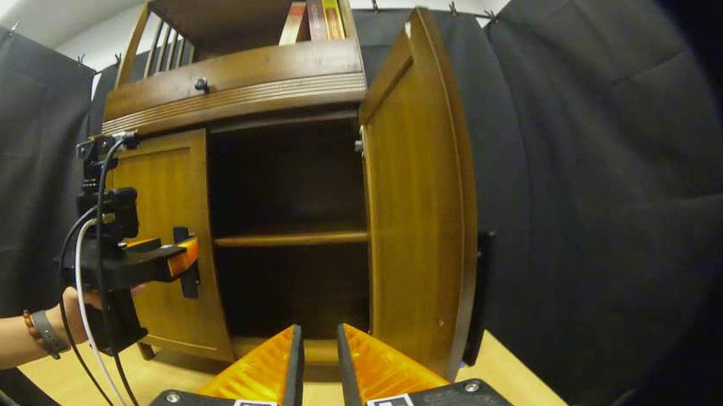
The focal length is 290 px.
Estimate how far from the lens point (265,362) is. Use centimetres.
9.3cm.
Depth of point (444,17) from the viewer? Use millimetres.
The depth is 913mm.
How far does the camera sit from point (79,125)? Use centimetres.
It's 71.8cm away.
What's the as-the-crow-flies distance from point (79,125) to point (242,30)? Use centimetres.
Around 90.6cm, point to point.
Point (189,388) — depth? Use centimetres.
It's about 38.5cm away.
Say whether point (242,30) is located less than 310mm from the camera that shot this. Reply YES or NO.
NO
